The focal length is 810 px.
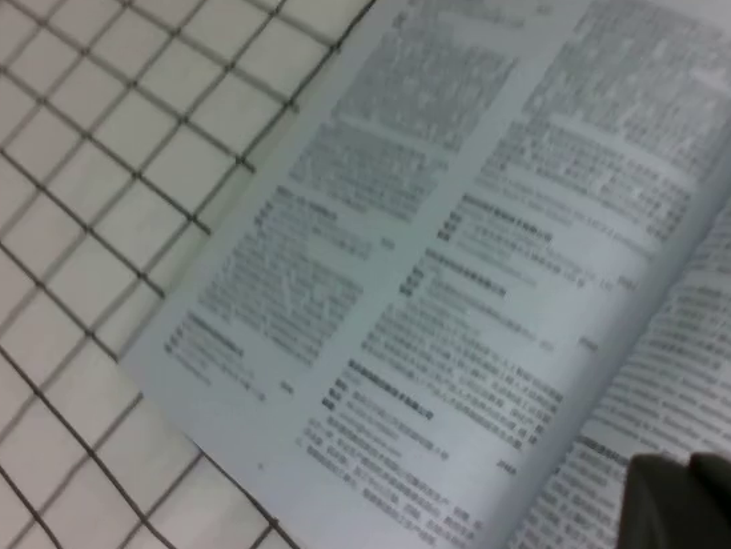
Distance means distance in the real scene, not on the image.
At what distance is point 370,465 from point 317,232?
118 millimetres

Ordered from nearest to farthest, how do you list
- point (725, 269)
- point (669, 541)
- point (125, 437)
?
1. point (669, 541)
2. point (725, 269)
3. point (125, 437)

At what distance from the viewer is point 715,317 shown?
310 millimetres

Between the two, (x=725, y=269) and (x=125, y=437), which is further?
(x=125, y=437)

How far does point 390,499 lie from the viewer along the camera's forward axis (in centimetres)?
33.2

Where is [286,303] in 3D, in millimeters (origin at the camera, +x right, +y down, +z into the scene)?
(-37, 14, 384)

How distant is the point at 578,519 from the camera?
29.7cm

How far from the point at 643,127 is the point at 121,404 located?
274 mm

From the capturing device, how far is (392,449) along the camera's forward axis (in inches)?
13.39

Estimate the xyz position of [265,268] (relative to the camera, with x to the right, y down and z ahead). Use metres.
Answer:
(-0.049, -0.003, 0.396)

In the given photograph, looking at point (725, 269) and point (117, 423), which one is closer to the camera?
point (725, 269)

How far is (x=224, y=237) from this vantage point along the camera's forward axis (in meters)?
0.41

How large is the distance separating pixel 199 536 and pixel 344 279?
0.433 ft

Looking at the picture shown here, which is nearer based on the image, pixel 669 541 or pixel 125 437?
pixel 669 541

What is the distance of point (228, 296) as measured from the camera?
39.6cm

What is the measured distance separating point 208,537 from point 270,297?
0.11 m

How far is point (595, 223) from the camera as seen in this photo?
0.35m

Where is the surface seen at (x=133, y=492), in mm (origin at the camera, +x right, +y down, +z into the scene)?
(-106, 100, 369)

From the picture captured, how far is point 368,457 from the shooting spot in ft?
1.12

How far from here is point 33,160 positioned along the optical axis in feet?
1.53

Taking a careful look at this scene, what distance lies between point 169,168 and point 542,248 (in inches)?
8.26

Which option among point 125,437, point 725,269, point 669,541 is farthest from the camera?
point 125,437

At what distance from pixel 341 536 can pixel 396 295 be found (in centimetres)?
10.7
